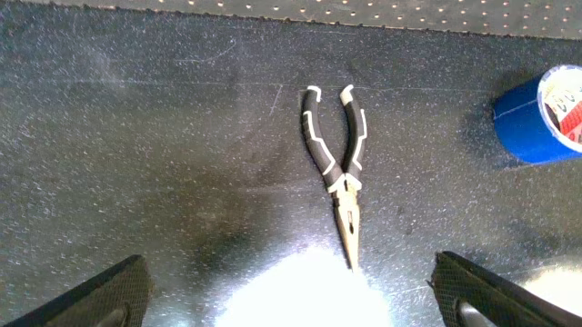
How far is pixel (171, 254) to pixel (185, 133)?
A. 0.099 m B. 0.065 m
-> A
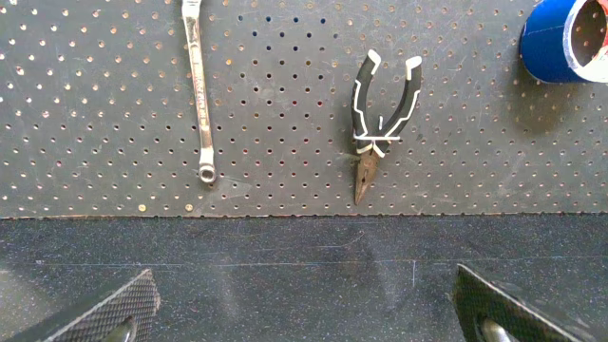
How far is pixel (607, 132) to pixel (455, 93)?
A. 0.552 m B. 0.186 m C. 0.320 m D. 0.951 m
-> B
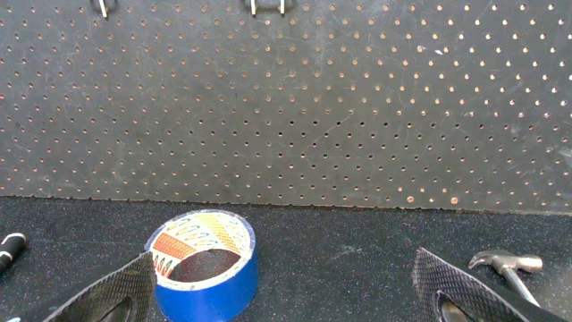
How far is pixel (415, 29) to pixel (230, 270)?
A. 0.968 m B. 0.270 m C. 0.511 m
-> B
